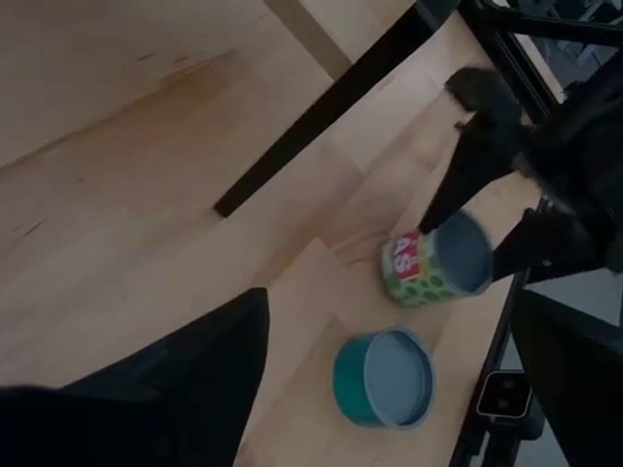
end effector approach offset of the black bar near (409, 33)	2 in
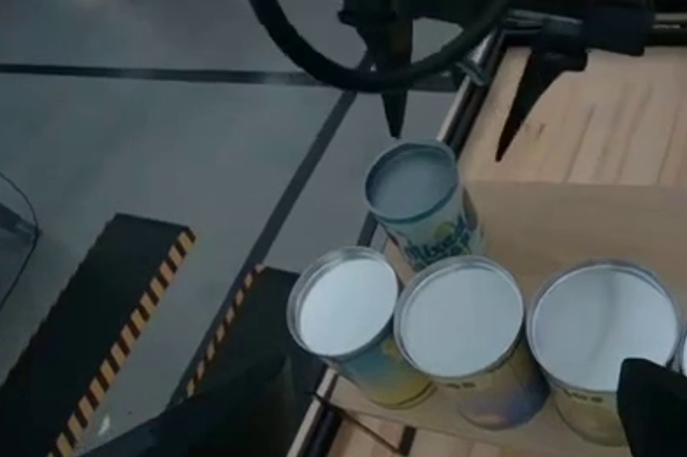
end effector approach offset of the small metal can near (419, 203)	10 in
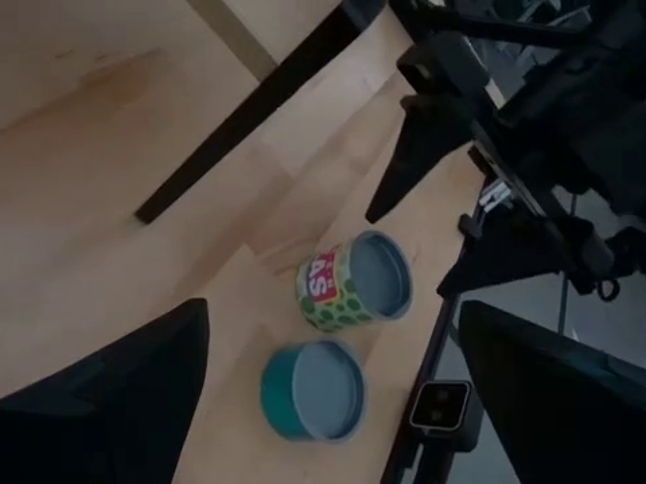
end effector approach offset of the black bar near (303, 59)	2 in
